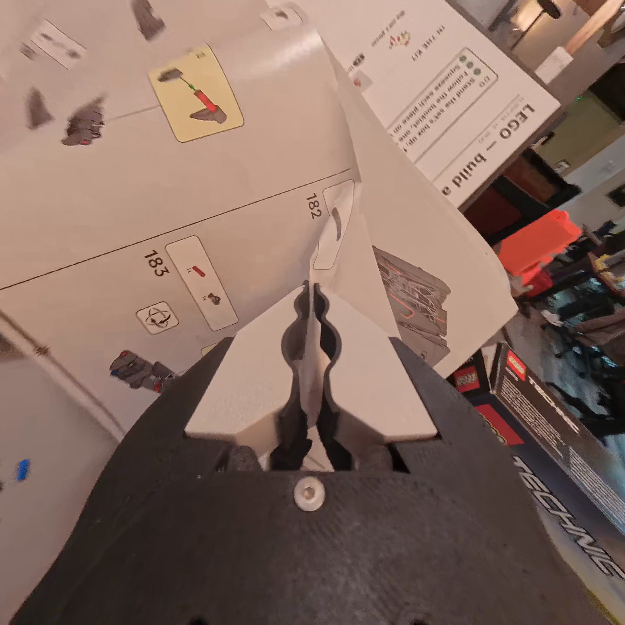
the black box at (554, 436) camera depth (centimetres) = 20.2
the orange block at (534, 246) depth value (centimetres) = 119.3
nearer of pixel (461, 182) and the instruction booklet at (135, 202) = instruction booklet at (135, 202)
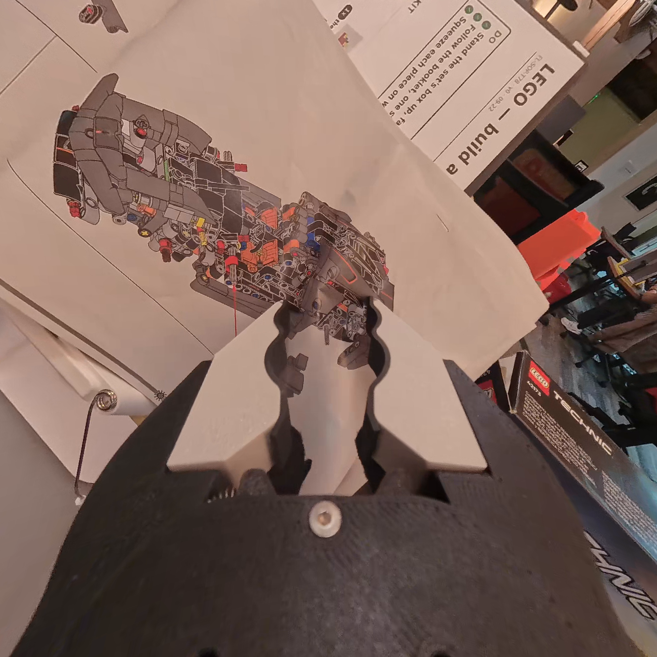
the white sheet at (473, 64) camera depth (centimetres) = 14.9
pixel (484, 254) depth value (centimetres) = 15.4
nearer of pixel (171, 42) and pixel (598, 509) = pixel (171, 42)
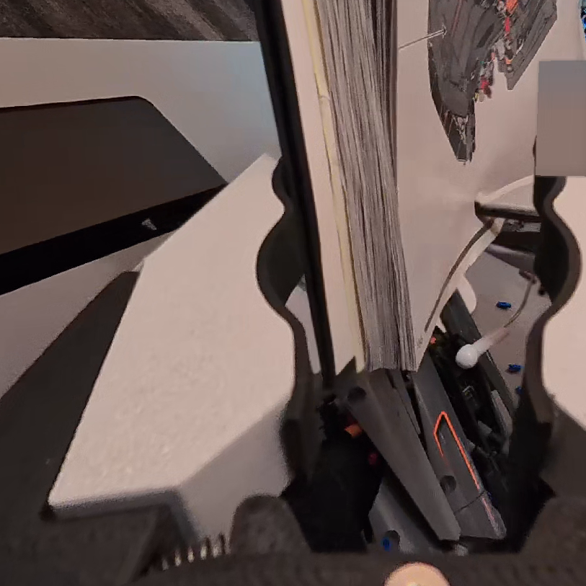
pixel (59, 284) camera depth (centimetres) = 32.5
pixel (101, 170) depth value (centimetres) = 38.7
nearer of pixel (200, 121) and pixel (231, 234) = pixel (231, 234)
